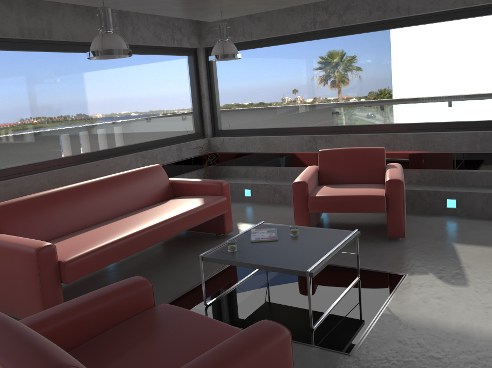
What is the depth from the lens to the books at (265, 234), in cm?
418.3
